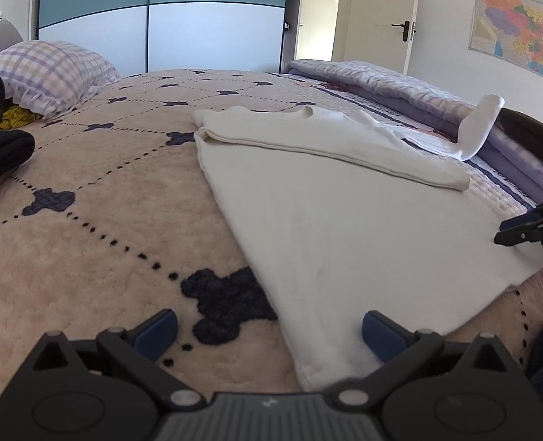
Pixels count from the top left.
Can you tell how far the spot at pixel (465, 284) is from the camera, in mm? In camera coordinates, the spot at pixel (465, 284) has a depth of 171 millimetres.
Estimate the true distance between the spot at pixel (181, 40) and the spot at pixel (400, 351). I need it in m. The distance separating the spot at pixel (181, 40) and the spot at pixel (400, 351) is roughly 1.878 metres.
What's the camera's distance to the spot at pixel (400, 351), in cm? The range from the camera to the spot at pixel (400, 351) is 9.3 centimetres.
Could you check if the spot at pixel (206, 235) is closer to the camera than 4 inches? no
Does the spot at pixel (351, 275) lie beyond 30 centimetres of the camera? no
